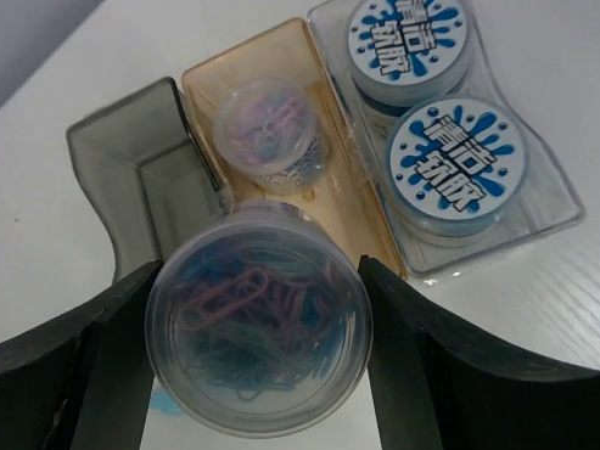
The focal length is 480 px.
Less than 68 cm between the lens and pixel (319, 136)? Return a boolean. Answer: True
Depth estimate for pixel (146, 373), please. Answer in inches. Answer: 5 in.
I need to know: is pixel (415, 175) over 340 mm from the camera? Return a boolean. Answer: False
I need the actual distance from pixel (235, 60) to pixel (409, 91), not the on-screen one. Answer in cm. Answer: 10 cm.
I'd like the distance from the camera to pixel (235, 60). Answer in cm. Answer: 27 cm.
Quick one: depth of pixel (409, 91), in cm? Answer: 23 cm.
